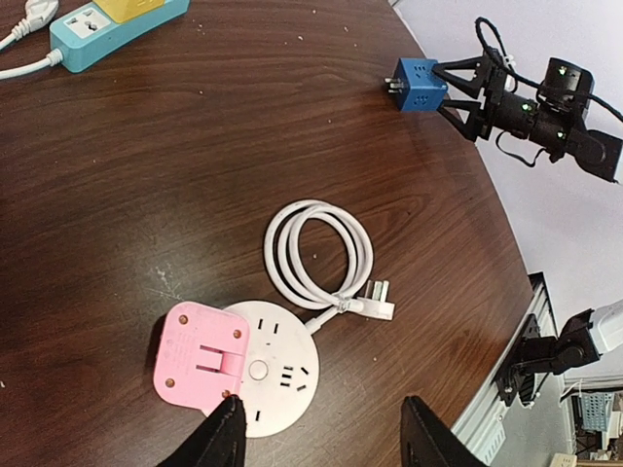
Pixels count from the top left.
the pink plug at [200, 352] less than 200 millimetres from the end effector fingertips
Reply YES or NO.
YES
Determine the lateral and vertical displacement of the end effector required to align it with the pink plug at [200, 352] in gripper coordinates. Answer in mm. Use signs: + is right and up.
(-75, -49)
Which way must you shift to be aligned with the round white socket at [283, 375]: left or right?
left
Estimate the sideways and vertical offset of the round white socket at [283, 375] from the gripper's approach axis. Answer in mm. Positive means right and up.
(-28, -93)
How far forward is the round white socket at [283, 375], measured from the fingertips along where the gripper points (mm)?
102
